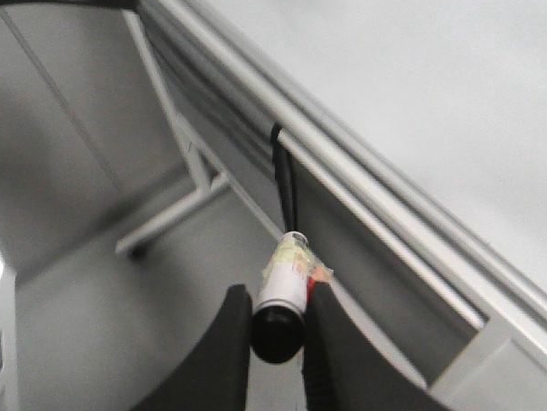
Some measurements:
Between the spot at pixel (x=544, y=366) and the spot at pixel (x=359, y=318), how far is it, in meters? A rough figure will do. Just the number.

0.37

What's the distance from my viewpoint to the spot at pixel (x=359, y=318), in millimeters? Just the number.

691

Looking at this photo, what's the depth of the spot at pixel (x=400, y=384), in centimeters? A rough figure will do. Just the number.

7

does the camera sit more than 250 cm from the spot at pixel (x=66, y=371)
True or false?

False

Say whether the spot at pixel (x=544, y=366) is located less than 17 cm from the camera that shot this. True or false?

False

